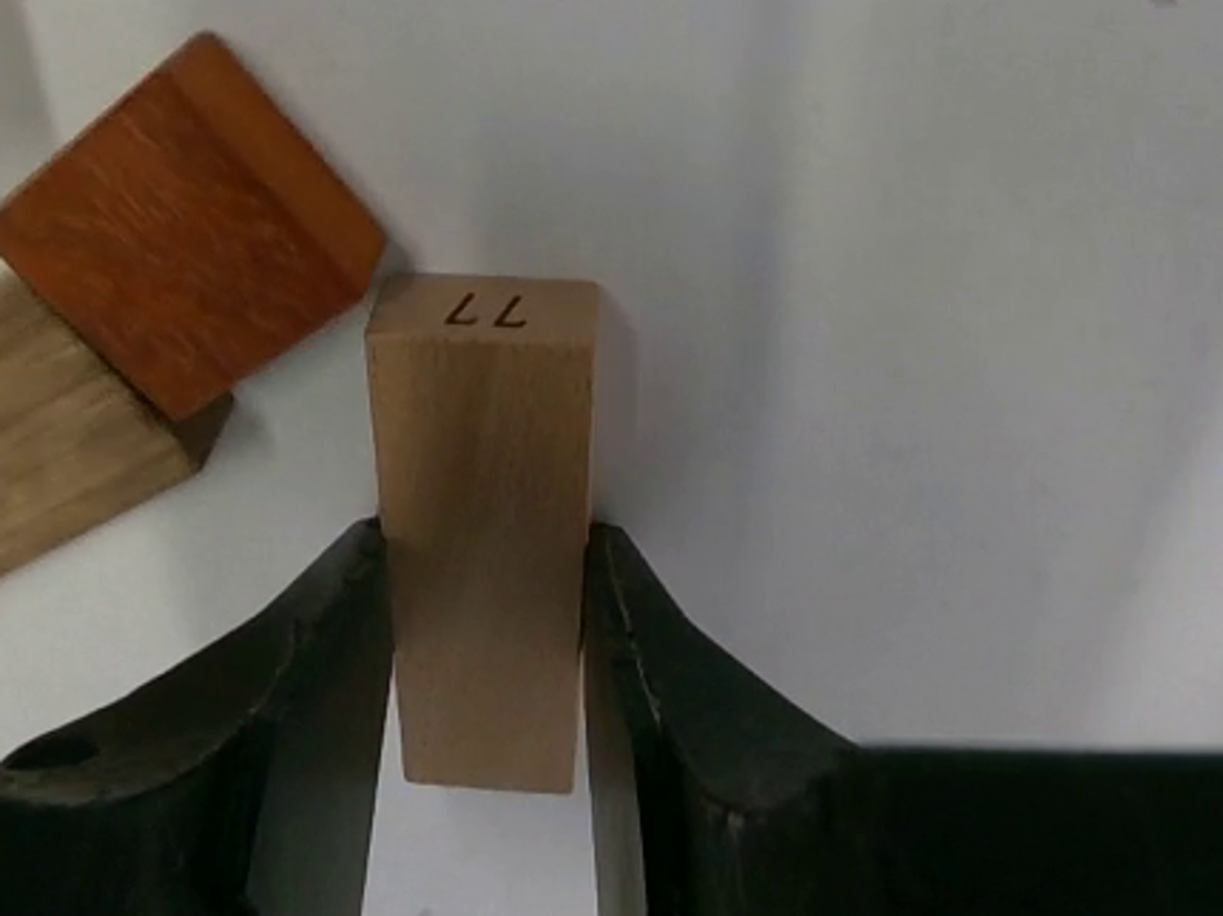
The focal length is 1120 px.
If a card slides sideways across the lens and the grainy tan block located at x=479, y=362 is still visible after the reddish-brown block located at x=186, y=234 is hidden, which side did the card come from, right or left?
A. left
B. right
A
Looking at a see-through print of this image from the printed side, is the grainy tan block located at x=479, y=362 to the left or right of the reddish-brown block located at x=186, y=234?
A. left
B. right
B
